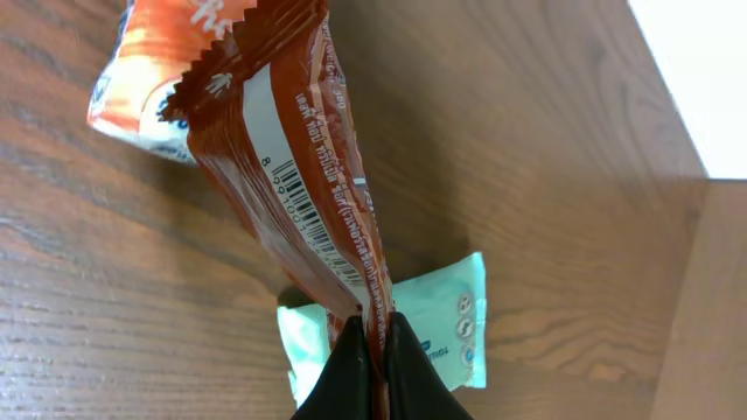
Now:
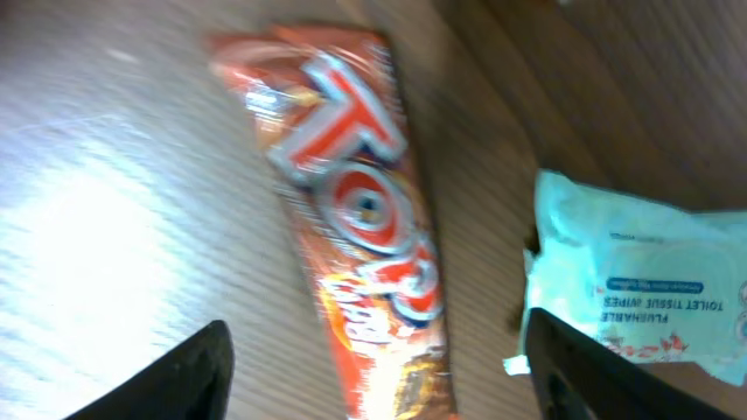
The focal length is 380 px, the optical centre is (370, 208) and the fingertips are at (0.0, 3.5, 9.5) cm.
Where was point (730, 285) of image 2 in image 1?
[447, 330]
